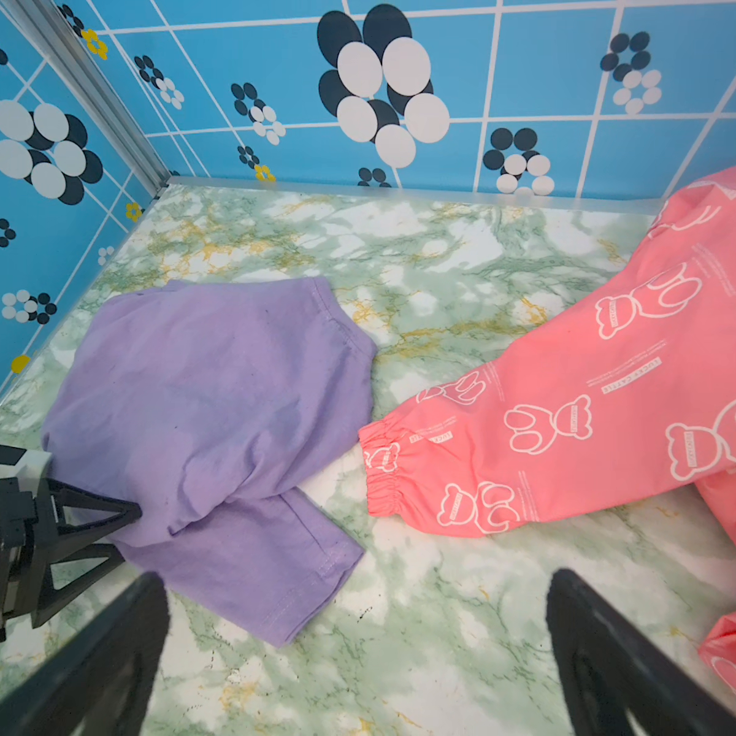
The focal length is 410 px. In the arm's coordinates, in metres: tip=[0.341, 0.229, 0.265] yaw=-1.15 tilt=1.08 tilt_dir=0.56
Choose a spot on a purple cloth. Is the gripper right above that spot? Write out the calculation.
Purple cloth: pixel (213, 400)
Going straight down, the gripper lands at: (434, 633)
Offset right in the picture ≈ -0.199 m
Offset up in the picture ≈ 0.191 m
Picture right, in the arm's axes = (cos(yaw), sin(yaw)) = (cos(-1.15), sin(-1.15)) = (0.408, -0.913)
Picture up, in the arm's axes = (-sin(yaw), cos(yaw)) = (0.913, 0.408)
Move = offset right × picture right + offset up × picture up = -0.199 × (0.408, -0.913) + 0.191 × (0.913, 0.408) = (0.093, 0.260) m
Goal = tip + move = (0.341, 0.229) + (0.093, 0.260) = (0.434, 0.489) m
Length of the move = √(0.093² + 0.260²) = 0.276 m
Lined up (within 0.02 m)? 0.276 ≥ 0.02, so no
